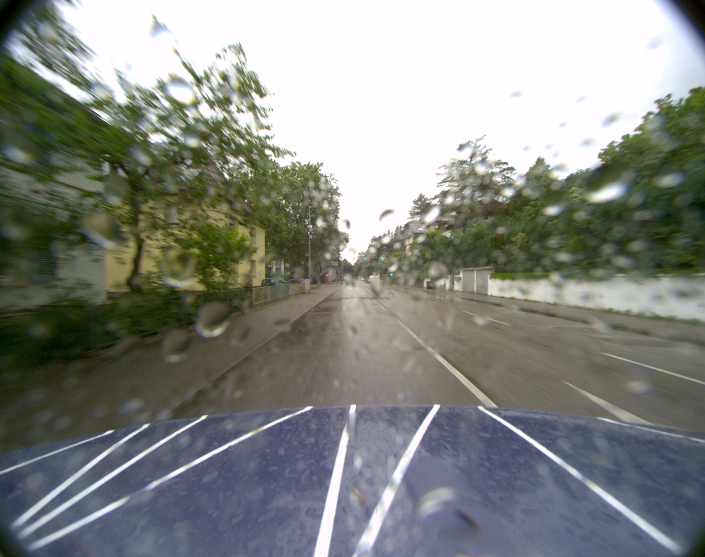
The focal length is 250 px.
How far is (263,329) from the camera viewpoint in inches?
315

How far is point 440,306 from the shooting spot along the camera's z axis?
12.6m

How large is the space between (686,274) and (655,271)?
3.10ft

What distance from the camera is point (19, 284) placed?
5.46 meters

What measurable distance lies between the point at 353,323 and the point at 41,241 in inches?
289

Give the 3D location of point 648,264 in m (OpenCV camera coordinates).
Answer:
(11.04, -0.63, 9.30)

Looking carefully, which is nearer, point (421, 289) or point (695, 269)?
point (695, 269)

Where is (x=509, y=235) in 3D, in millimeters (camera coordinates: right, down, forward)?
(11016, -3262, 17527)

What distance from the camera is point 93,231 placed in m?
4.83

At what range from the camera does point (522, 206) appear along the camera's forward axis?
105 feet

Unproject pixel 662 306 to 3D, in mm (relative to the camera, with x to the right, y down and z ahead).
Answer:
(10788, 876, 8642)

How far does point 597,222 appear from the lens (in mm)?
10842

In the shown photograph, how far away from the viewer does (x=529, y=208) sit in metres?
29.8

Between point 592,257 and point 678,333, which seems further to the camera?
point 592,257

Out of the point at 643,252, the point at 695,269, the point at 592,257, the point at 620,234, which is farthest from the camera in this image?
the point at 592,257

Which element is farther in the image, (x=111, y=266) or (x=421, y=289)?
(x=421, y=289)

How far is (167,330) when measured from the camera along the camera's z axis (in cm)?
654

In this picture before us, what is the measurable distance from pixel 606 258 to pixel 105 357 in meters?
17.2

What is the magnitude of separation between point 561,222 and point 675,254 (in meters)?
5.02

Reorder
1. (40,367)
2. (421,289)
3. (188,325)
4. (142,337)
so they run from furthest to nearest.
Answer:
1. (421,289)
2. (188,325)
3. (142,337)
4. (40,367)

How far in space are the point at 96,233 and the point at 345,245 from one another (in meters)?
36.3

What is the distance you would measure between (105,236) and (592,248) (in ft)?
56.9

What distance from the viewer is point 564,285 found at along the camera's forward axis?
501 inches
